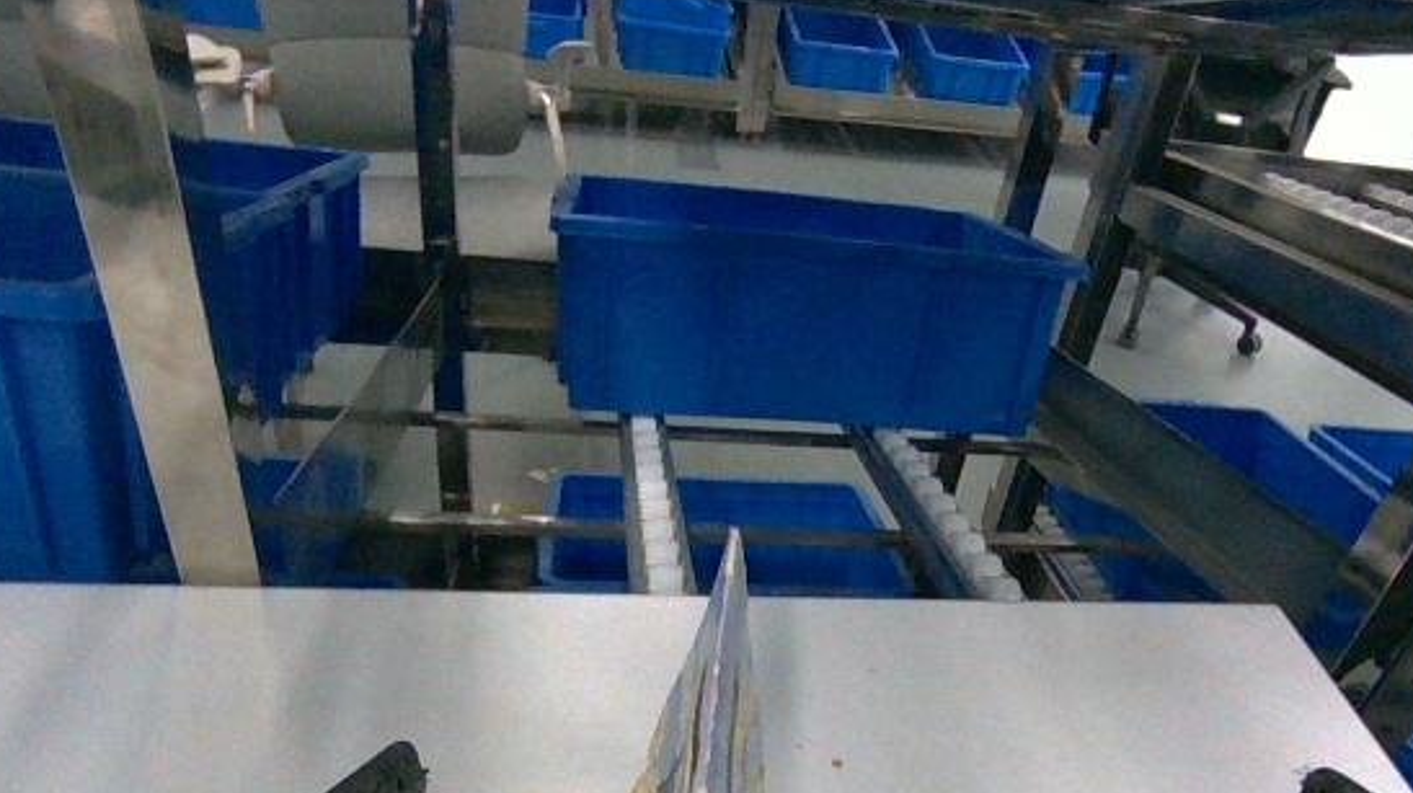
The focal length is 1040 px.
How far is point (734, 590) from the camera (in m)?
0.323
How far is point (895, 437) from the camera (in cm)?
94.4
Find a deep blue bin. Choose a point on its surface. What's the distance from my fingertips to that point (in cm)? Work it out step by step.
Where the fingertips would meet: pixel (861, 779), depth ≈ 10.1 cm
Deep blue bin: pixel (941, 306), depth ≈ 90.7 cm
Forward = object depth - fingertip depth = 90.7 - 10.1 = 80.6 cm
Right of the fingertips ≈ 14.2 cm
Down from the fingertips ≈ -23.2 cm
Distance = √(forward² + right² + down²) = √(80.6² + 14.2² + (-23.2)²) = 85.1 cm
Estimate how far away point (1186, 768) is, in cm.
47.7
